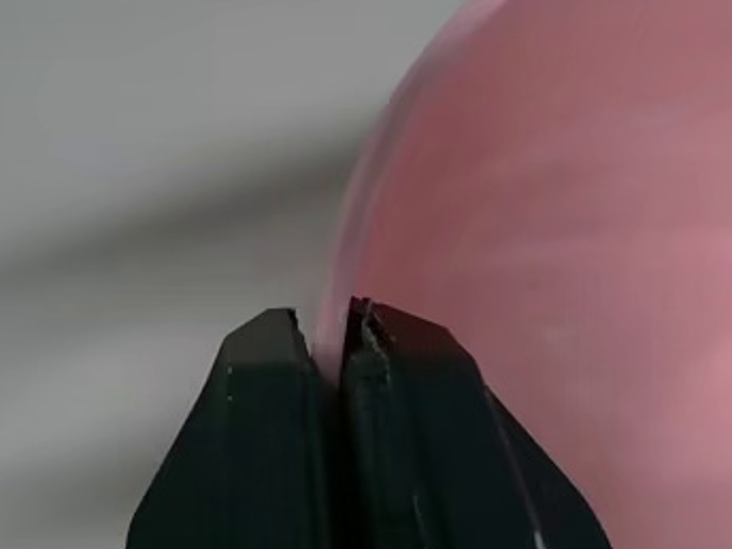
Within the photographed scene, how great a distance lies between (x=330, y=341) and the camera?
0.088 m

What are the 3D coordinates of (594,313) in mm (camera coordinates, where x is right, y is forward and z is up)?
(35, 137, -6)

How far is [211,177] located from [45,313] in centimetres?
3.7

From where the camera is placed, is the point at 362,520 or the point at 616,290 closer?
the point at 362,520

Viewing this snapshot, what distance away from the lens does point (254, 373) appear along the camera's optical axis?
7.6 cm

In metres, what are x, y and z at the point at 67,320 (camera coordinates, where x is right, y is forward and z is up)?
(-0.049, 0.133, -0.008)

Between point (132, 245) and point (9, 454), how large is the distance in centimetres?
3.9

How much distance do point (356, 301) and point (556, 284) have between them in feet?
0.174

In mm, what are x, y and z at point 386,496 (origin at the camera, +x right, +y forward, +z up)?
(1, 66, -17)

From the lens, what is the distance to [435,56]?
89 millimetres

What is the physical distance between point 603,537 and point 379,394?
20mm

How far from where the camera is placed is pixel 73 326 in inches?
5.25

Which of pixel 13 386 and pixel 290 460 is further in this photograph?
pixel 13 386

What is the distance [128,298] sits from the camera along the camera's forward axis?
137 millimetres

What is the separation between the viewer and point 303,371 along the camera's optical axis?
77 millimetres

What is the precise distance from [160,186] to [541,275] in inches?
2.54

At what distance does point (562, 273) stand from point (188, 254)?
0.060m

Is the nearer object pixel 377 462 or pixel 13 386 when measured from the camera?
pixel 377 462

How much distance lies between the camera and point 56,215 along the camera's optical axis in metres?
0.138

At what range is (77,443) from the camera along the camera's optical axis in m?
0.128

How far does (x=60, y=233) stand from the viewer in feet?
0.449
